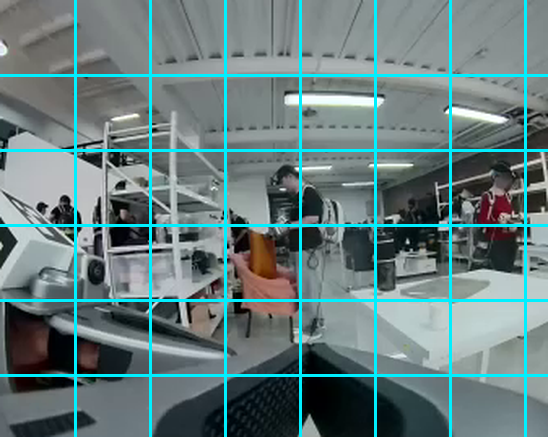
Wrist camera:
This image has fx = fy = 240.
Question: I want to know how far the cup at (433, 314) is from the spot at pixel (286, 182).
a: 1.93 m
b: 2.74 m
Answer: a

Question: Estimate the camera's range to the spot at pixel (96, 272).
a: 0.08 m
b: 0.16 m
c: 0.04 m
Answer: b

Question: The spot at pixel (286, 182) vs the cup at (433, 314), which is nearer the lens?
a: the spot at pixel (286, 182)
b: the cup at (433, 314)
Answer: b

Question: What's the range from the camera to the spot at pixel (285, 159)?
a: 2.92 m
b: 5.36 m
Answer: b

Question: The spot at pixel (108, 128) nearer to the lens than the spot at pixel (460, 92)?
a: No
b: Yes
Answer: b

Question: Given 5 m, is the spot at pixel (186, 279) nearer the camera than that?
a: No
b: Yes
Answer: b

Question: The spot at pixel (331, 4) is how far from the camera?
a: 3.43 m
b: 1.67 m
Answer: b

